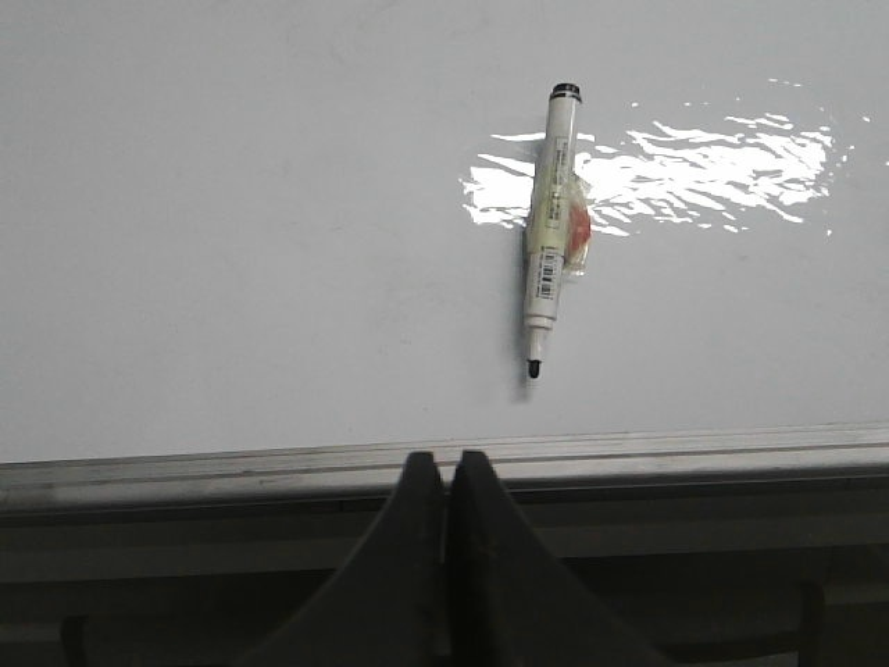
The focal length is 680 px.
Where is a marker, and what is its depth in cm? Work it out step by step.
Position in the image: (547, 228)
Opposite edges: (533, 377), (561, 84)
Size in pixels = sqrt((561 - 533)^2 + (377 - 84)^2) = 294 px
Actual size: about 13.6 cm
Depth = focal length * actual size / size in pixels = 680 * 13.6 / 294 = 31.5 cm
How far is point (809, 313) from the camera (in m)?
0.32
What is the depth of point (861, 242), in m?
0.33
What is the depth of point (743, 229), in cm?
32.7
